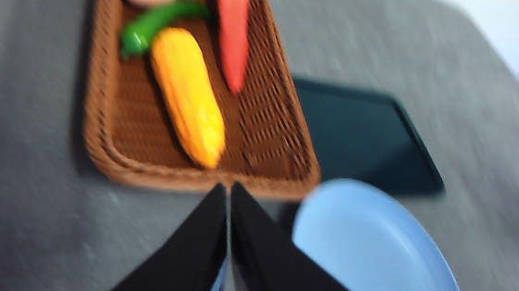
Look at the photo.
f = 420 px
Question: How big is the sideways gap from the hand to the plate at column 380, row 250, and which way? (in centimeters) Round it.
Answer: Right: 15 cm

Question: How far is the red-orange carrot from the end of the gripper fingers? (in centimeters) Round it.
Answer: Approximately 35 cm

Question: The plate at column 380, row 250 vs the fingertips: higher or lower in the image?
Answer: Lower

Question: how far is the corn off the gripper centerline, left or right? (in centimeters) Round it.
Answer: Left: 4 cm

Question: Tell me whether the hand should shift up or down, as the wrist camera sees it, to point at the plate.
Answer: Down

